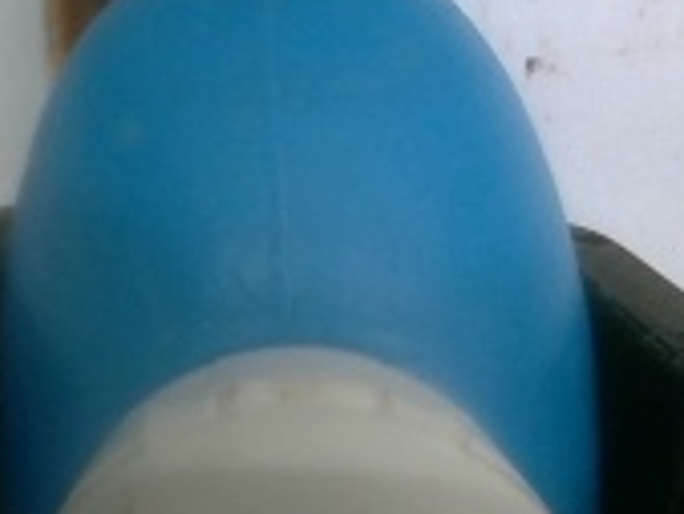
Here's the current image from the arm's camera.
1. dist pixel (560, 103) to pixel (601, 115)? [mm] Roughly is fine. Number only.
19
2. What's the range from the camera to pixel (26, 115)? [mm] Roughly is fine. Number only.
418
3. Give me the range from the camera to pixel (30, 34). [mm] Roughly is fine. Number only.
414
4. What's the camera's distance to pixel (601, 115)? [mm] Roughly is fine. Number only.
426
